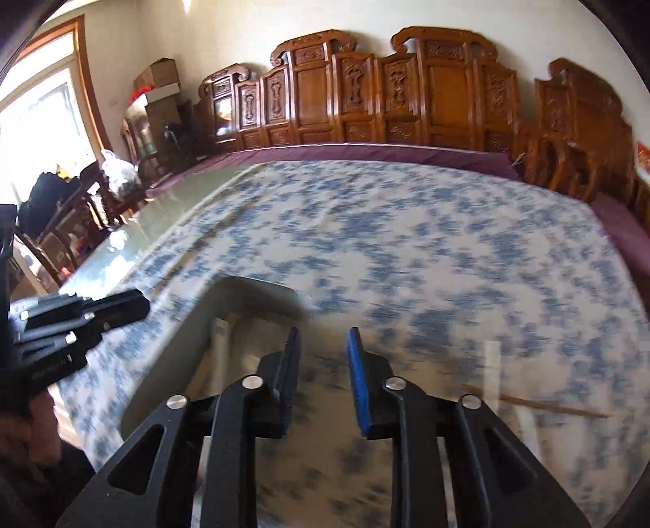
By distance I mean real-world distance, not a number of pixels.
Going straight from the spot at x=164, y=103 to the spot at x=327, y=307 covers 81.8 inches.
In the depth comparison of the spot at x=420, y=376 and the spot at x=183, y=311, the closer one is the spot at x=420, y=376.
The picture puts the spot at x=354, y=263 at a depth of 12.6 inches.
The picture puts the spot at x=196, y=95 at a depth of 54.6 inches.
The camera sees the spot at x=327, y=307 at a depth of 10.9 inches.
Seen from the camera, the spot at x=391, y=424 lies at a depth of 2.3 inches.
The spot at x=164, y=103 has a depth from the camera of 50.7 inches.
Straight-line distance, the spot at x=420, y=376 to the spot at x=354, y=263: 6.5 inches.
